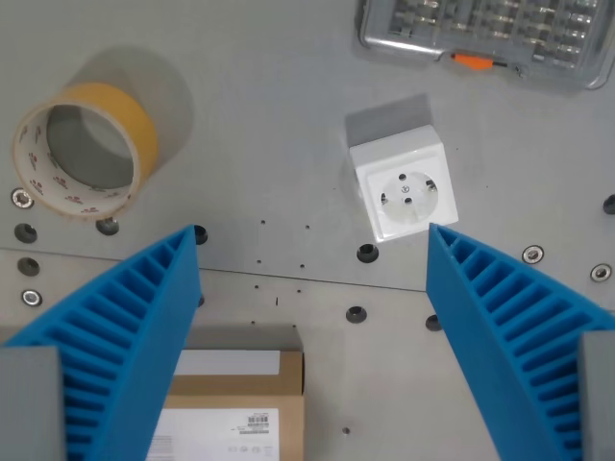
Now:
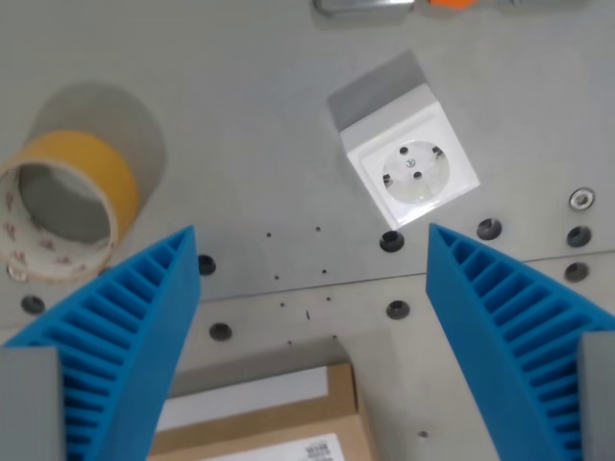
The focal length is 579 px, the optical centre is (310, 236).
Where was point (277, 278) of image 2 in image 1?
[259, 262]
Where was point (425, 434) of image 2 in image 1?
[347, 431]
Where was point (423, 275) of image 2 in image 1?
[386, 288]
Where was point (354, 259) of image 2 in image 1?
[330, 261]
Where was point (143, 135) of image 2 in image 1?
[177, 106]
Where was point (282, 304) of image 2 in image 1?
[256, 286]
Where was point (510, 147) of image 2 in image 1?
[486, 197]
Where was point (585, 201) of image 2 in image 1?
[535, 256]
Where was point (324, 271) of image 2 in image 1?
[302, 265]
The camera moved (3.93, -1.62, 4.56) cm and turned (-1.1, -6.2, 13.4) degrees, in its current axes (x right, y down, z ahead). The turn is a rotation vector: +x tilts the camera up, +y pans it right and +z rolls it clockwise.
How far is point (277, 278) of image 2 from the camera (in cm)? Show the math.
In image 1: (259, 262)
Lens distortion: small
Without the rotation = (259, 262) rotated by (1.1, 6.2, -13.4) degrees = (327, 255)
Shift in x = 327 − 277 = 50 px
Pixels from centre = 327 − 310 = 17 px
Depth = (focal length × move right − pixels from centre × move ahead) / shift = (579 × 3.93 − 17 × 4.56) / 50 = (2275.47 − 77.52) / 50 = 2197.95 / 50 = 44.0 cm
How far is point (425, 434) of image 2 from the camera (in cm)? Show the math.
In image 1: (347, 431)
Lens distortion: small
Without the rotation = (347, 431) rotated by (1.1, 6.2, -13.4) degrees = (453, 401)
Shift in y = 401 − 434 = -33 px
Pixels from centre = 401 − 236 = 165 px
Depth = (focal length × move down − pixels from centre × move ahead) / shift = (579 × (-1.62) − 165 × 4.56) / (-33) = (-937.98 − 752.4) / (-33) = -1690.38 / (-33) = 51.2 cm
